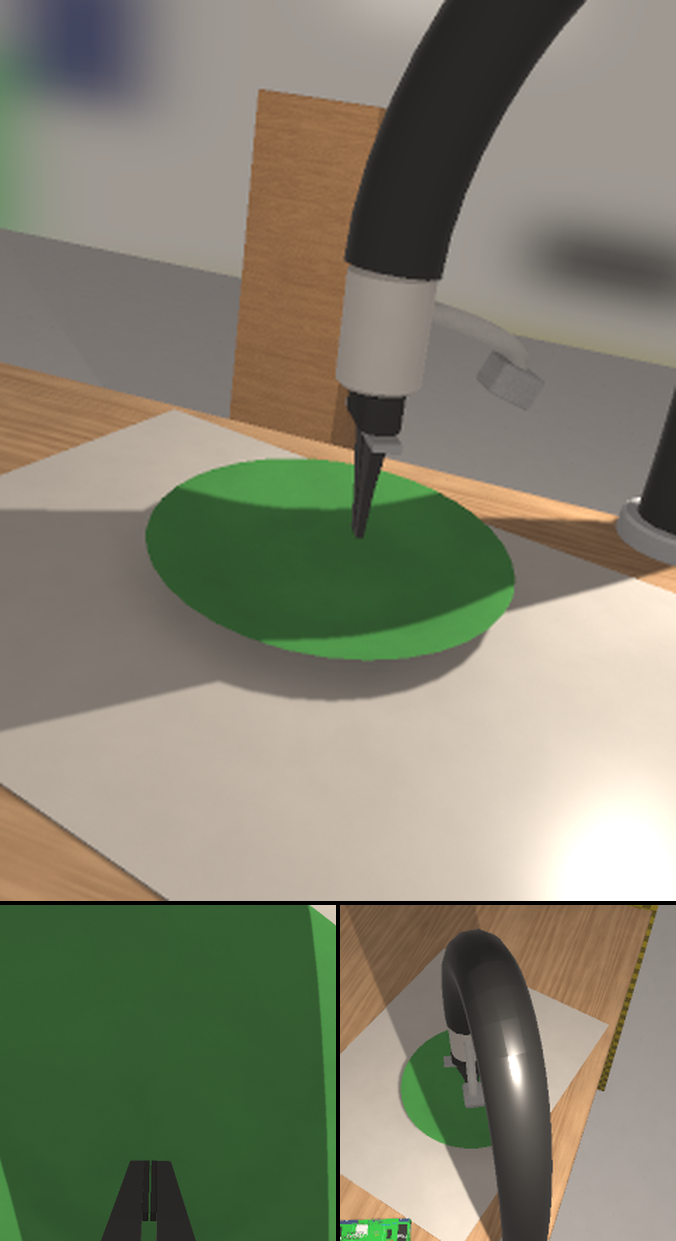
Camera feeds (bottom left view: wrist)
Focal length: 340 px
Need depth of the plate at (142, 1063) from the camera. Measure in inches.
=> Depth: 5.7 in.
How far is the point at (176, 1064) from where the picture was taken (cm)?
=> Maybe 14.6 cm.
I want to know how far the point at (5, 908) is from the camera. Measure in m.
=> It's about 0.103 m away.
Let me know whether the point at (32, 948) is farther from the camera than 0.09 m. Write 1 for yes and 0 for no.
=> 1
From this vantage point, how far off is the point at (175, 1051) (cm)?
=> Close to 14.3 cm.
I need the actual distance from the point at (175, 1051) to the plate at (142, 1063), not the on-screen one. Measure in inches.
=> approx 0.6 in
